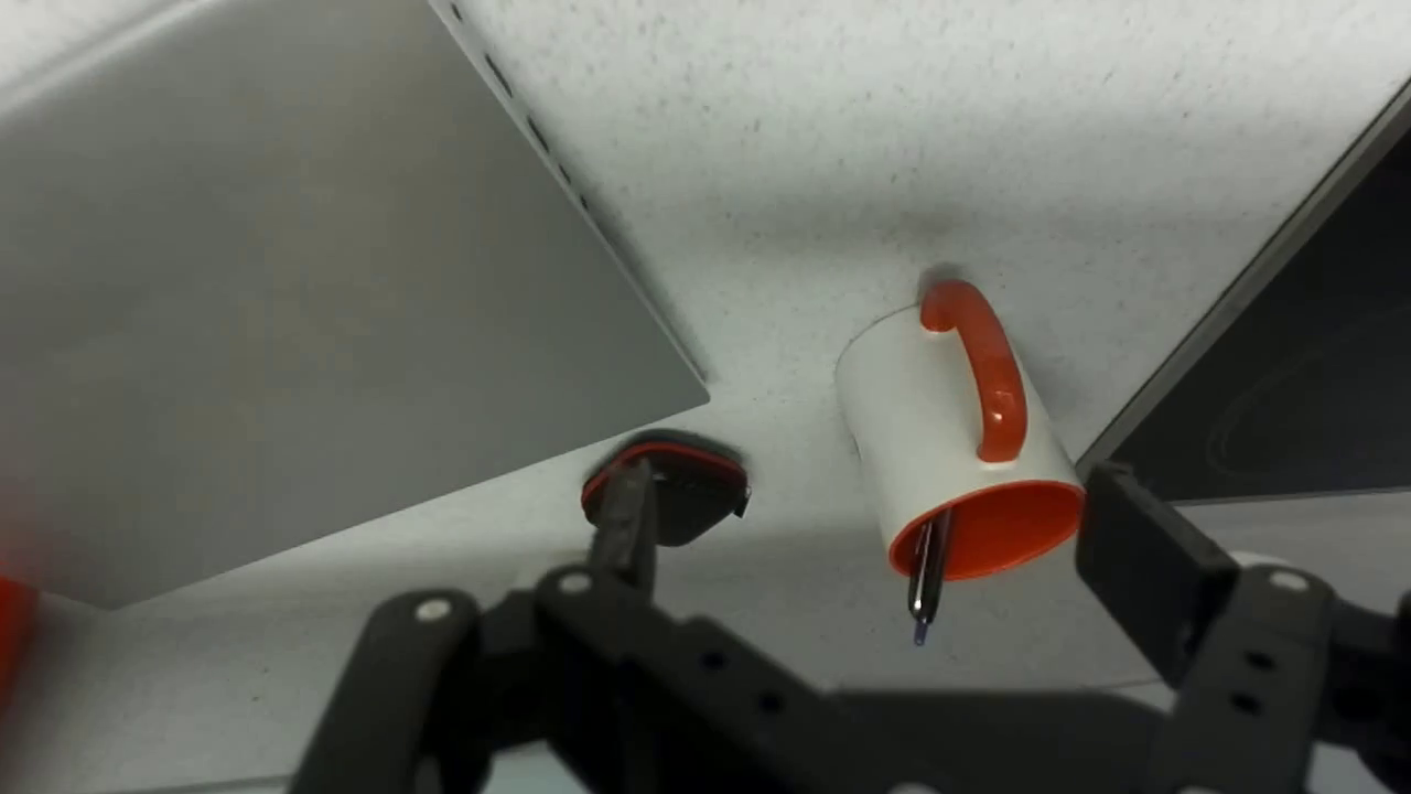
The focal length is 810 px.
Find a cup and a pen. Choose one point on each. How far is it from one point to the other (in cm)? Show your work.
Cup: pixel (916, 408), depth ≈ 33.0 cm
Pen: pixel (928, 569), depth ≈ 34.7 cm
Offset in the image plane ≈ 7.0 cm
Depth offset = 34.7 − 33.0 = 1.7 cm
Distance = √(offset in the image plane² + depth offset²) = √(7.0² + 1.7²) = 7.2 cm
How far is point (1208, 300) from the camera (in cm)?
38.6
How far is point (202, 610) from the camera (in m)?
0.495
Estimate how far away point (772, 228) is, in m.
0.314
